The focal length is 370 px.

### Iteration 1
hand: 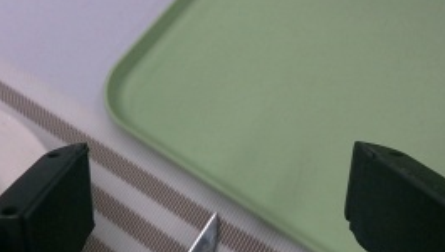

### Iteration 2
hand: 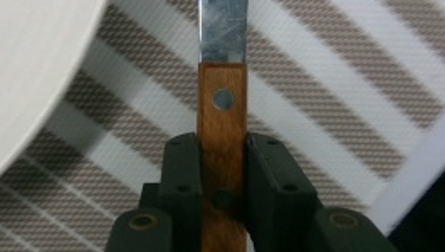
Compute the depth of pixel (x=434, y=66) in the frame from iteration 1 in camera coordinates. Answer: 23.1 centimetres.
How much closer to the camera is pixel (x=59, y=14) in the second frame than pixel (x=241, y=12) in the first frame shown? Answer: 17.2 centimetres.
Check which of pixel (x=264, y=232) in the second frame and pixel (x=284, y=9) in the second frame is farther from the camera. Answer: Pixel (x=284, y=9) in the second frame.
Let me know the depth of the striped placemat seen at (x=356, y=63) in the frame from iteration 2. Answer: 13.0 centimetres.
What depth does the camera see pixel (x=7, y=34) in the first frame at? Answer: 27.8 centimetres.
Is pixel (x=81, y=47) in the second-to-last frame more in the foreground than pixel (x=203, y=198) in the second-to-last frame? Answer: No.
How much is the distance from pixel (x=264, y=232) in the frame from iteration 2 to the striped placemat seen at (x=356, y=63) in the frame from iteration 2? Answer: 7.8 centimetres.
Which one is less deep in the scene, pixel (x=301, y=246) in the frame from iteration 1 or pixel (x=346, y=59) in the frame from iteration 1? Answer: Pixel (x=301, y=246) in the frame from iteration 1.
